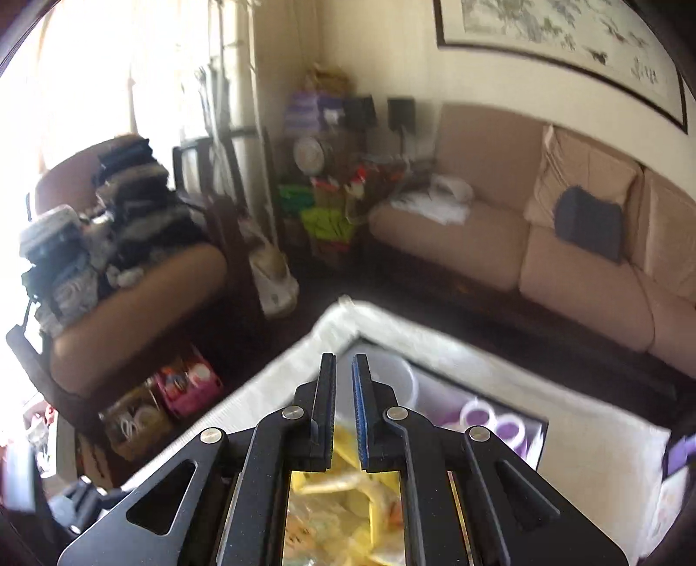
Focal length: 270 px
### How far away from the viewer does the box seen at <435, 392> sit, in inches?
around 11.7 in

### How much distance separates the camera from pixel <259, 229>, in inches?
around 47.3 in

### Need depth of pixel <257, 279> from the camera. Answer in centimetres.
around 109.5 cm

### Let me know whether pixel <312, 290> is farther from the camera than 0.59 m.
yes

